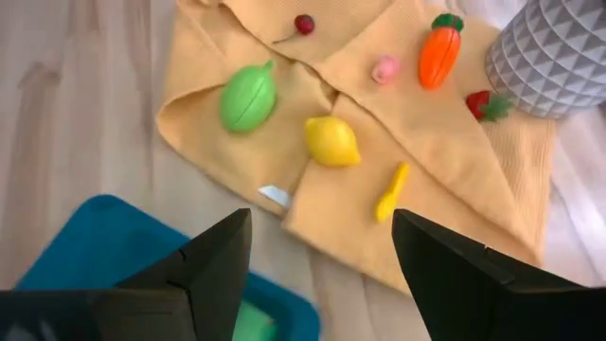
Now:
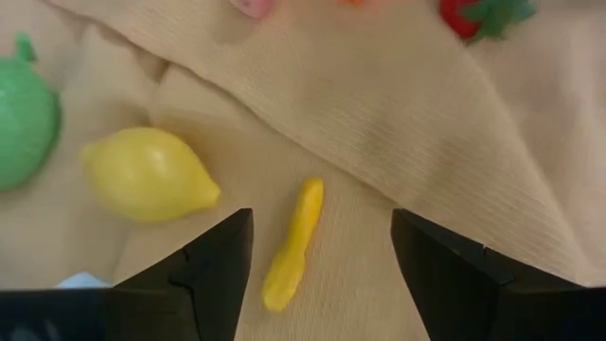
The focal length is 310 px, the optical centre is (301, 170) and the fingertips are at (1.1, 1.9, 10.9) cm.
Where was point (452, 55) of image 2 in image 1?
[472, 124]
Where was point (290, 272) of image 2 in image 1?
[389, 204]
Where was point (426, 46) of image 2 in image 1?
[461, 117]
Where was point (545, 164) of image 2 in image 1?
[509, 179]
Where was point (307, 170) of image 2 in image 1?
[401, 159]
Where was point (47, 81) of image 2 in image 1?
[274, 82]
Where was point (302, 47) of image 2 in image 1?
[402, 103]
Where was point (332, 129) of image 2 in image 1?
[417, 142]
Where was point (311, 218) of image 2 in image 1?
[402, 180]
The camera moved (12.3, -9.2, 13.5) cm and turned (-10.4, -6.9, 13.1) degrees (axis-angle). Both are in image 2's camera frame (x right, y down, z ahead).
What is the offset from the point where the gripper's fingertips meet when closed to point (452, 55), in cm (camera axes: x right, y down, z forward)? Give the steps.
Same point in image 1: (472, 124)
Lens distortion: small
Without the rotation = (472, 124) rotated by (10.4, 6.9, -13.1) degrees = (512, 10)
Disparity in x = 512 − 452 = 60 px
Pixels from centre = 512 − 301 = 211 px
Depth = (focal length × move right − pixels from centre × move ahead) ÷ disparity = (310 × 12.3 − 211 × 13.5) ÷ 60 = (3813 − 2848.5) ÷ 60 = 964.5 ÷ 60 = 16.1 cm
Right of the camera = (x − centre x) × depth ÷ focal length = (452 − 301) × 16.1 ÷ 310 = 7.8 cm
Down from the camera = (y − centre y) × depth ÷ focal length = (55 − 170) × 16.1 ÷ 310 = -6.0 cm
From the fingertips = (right, down, depth) − fingertips = (7.8, -6.0, 16.1) − (1.1, 1.9, 10.9) = (6.7, -7.9, 5.2) cm
Between the fingers? no
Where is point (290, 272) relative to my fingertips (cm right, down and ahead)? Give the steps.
Same point in image 1: (389, 204)
Lens distortion: small
Without the rotation = (389, 204) rotated by (10.4, 6.9, -13.1) degrees = (430, 122)
Disparity in y = 122 − 272 = -150 px
Pixels from centre = 122 − 170 = -48 px
Depth = (focal length × move down − pixels from centre × move ahead) ÷ disparity = (310 × (-9.2) − (-48) × 13.5) ÷ (-150) = (-2852 − (-648)) ÷ (-150) = -2204 ÷ (-150) = 14.7 cm
Right of the camera = (x − centre x) × depth ÷ focal length = (290 − 301) × 14.7 ÷ 310 = -0.5 cm
Down from the camera = (y − centre y) × depth ÷ focal length = (272 − 170) × 14.7 ÷ 310 = 4.8 cm
From the fingertips = (right, down, depth) − fingertips = (-0.5, 4.8, 14.7) − (1.1, 1.9, 10.9) = (-1.6, 2.9, 3.8) cm
Between the fingers? no
